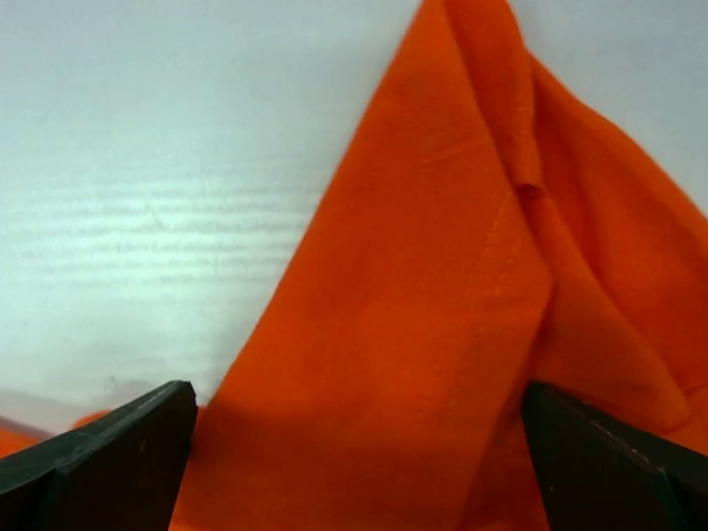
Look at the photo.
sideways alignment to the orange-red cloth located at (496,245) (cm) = right by 3.5
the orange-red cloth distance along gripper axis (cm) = 2.1
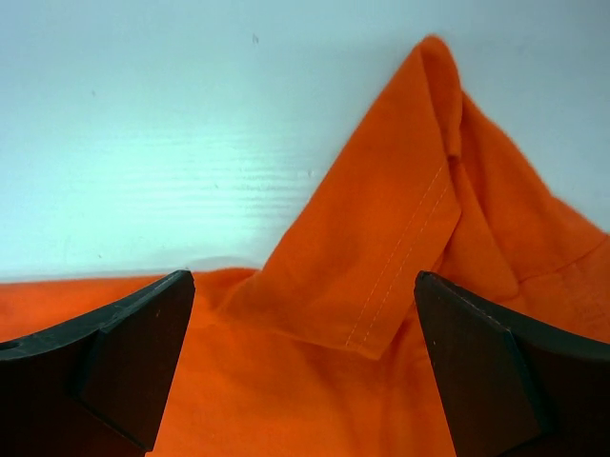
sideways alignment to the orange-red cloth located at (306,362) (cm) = right by 0.2
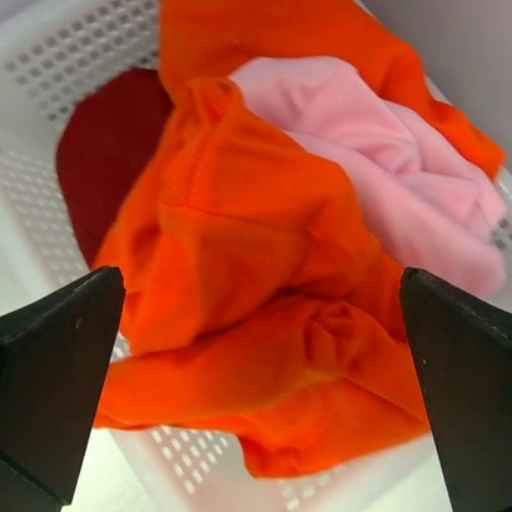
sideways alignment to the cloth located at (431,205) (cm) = right by 8.2
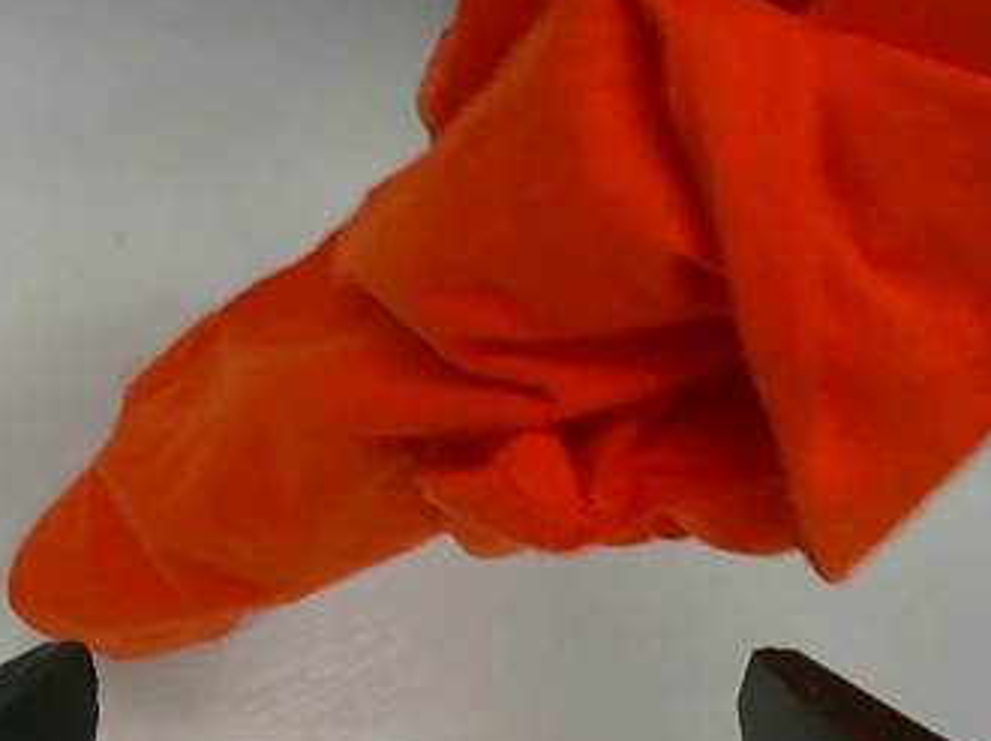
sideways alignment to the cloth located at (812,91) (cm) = right by 5.1
